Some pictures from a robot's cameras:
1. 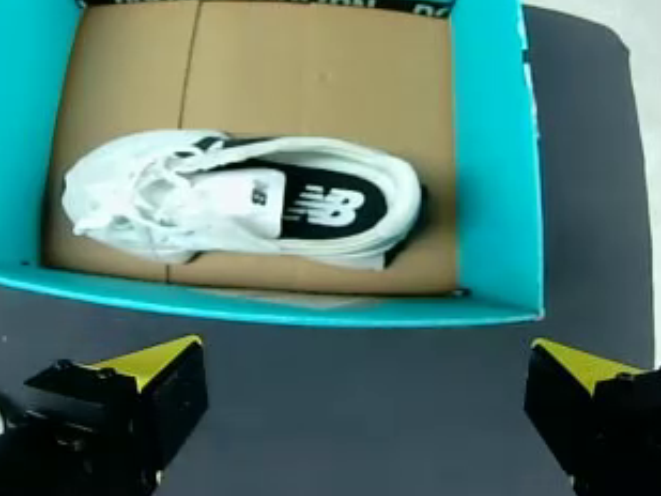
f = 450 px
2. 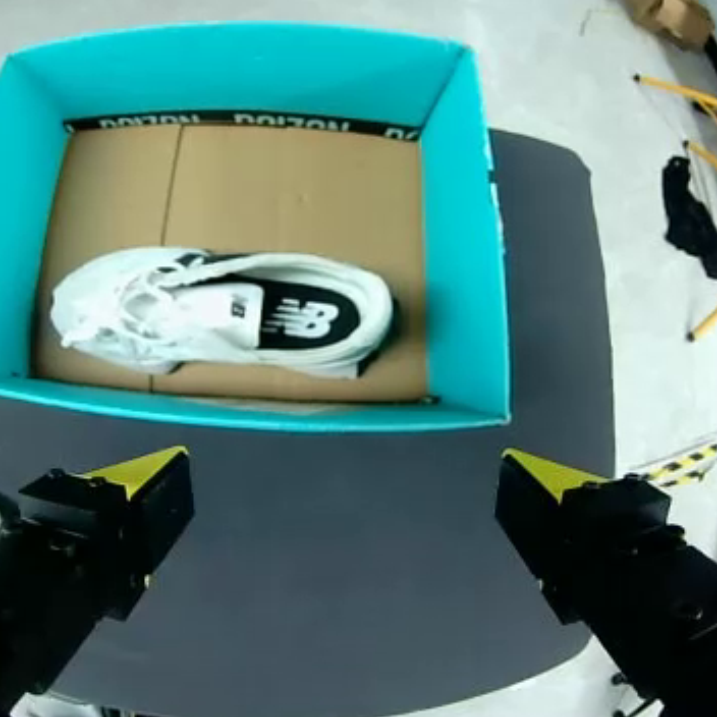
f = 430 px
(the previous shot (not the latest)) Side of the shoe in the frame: left.
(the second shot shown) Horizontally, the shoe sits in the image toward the left.
